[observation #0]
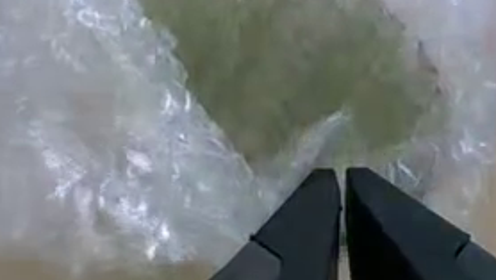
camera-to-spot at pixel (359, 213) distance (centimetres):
9.1
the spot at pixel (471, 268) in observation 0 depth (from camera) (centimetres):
6.8
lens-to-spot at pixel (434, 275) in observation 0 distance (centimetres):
6.7
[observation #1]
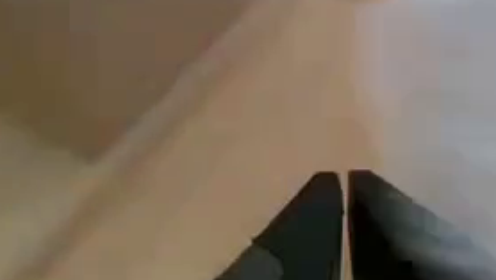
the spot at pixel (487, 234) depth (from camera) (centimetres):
22.7
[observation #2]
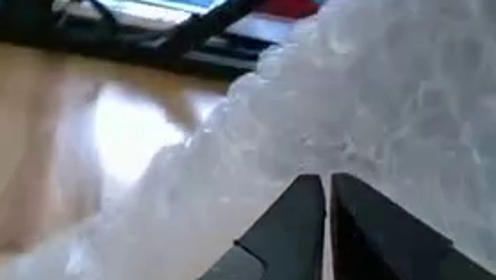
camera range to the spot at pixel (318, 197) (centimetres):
9.5
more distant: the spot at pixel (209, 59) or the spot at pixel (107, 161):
spot at pixel (209, 59)
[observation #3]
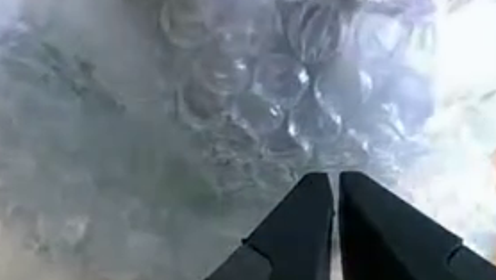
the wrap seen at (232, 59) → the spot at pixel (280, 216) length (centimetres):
4.0
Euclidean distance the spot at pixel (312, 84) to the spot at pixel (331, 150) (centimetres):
1.4
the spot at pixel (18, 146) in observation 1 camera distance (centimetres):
29.8
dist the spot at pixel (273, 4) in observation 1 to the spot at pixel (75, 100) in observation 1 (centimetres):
13.1
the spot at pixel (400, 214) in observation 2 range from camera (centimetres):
8.5
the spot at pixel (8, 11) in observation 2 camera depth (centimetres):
56.0
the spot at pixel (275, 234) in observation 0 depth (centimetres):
8.0
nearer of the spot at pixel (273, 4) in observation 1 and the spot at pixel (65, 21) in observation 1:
spot at pixel (65, 21) in observation 1
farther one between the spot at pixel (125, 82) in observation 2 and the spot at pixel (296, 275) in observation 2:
spot at pixel (125, 82) in observation 2
